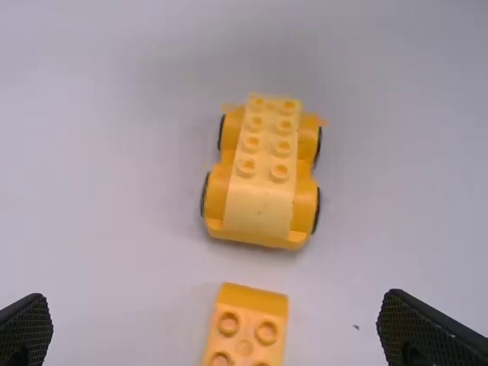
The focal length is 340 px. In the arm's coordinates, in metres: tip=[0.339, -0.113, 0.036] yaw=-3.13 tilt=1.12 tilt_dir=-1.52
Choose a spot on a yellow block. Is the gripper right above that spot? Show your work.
Yellow block: pixel (243, 359)
Spot straight below the gripper: (227, 355)
Error right in the picture ≈ 0.006 m
Error up in the picture ≈ -0.001 m
Picture right, in the arm's axes = (cos(yaw), sin(yaw)) = (cos(-3.13), sin(-3.13)) = (-1.000, -0.012)
Picture up, in the arm's axes = (-sin(yaw), cos(yaw)) = (0.012, -1.000)
Move = error right × picture right + error up × picture up = 0.006 × (-1.000, -0.012) + (-0.001) × (0.012, -1.000) = (-0.006, 0.001) m
Goal = tip + move = (0.339, -0.113) + (-0.006, 0.001) = (0.333, -0.112) m
Distance to move = √((-0.006)² + 0.001²) = 0.006 m
Lined up (within 0.02 m)? 0.006 < 0.02, so yes
